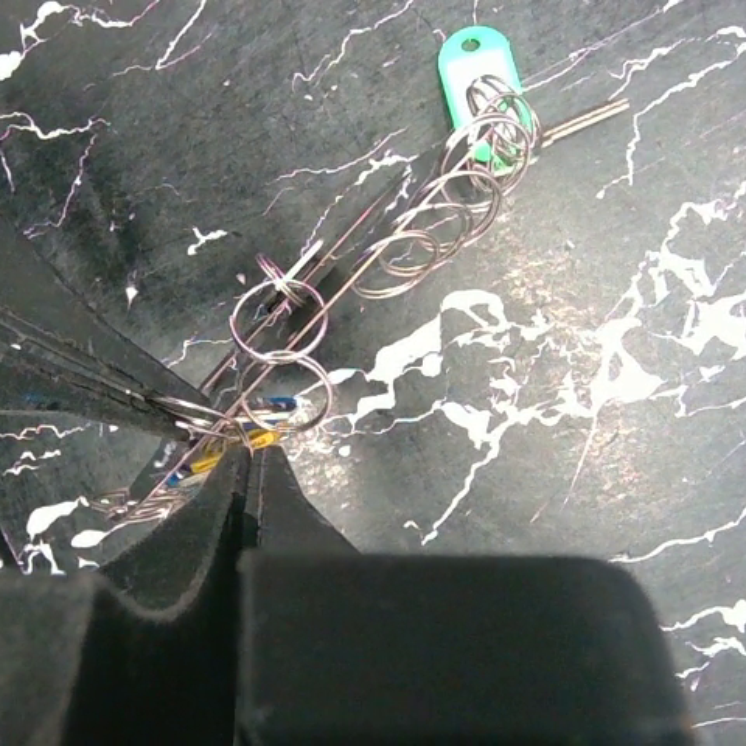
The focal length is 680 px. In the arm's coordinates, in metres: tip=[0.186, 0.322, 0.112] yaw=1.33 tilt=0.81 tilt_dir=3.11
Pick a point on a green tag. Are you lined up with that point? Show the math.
Green tag: at (476, 55)
Where the gripper would land, going straight down: (319, 406)
Offset right in the picture ≈ 0.053 m
Offset up in the picture ≈ 0.115 m
Picture right, in the arm's axes = (cos(yaw), sin(yaw)) = (cos(1.33), sin(1.33)) = (0.238, 0.971)
Picture up, in the arm's axes = (-sin(yaw), cos(yaw)) = (-0.971, 0.238)
Move = offset right · picture right + offset up · picture up = 0.053 · (0.238, 0.971) + 0.115 · (-0.971, 0.238) = (-0.099, 0.079) m
Goal = tip + move = (0.186, 0.322) + (-0.099, 0.079) = (0.087, 0.401) m
Length of the move = √((-0.099)² + 0.079²) = 0.127 m
Lined up (within 0.02 m)? 0.127 ≥ 0.02, so no
